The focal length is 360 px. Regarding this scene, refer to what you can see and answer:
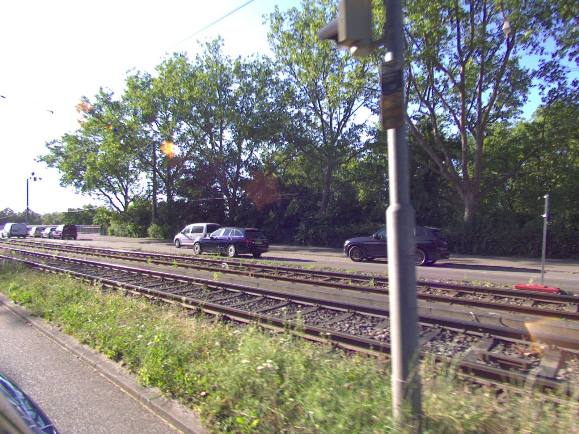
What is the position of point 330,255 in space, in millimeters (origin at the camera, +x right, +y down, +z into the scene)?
(2393, 2217, 21031)

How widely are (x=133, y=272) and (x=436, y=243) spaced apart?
11.0 meters

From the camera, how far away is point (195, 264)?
46.2 feet

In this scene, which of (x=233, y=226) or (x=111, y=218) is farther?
(x=111, y=218)

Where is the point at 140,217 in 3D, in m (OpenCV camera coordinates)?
(-18.70, 0.12, 46.09)

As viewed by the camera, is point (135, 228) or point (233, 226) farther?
point (135, 228)

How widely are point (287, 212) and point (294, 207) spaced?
605mm

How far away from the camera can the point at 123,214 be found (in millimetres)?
49618

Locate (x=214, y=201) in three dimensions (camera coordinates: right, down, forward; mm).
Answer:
(-6947, -1400, 33876)

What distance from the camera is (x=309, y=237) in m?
26.2

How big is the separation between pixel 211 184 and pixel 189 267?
22605mm

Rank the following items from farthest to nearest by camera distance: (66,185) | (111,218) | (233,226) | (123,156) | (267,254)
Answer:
(111,218)
(66,185)
(123,156)
(233,226)
(267,254)

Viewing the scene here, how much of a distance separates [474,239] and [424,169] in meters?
7.72

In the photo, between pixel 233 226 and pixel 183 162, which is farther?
pixel 183 162

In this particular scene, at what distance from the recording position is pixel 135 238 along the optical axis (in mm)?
44489

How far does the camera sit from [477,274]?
487 inches

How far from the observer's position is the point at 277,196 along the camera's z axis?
96.9 feet

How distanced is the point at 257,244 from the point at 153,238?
28.8 m

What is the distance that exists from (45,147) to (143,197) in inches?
495

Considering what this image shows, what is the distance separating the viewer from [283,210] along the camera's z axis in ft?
94.8

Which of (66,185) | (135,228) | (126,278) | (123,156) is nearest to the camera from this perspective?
(126,278)

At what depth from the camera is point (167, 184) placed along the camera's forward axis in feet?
135

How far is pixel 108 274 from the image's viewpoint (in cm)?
1188
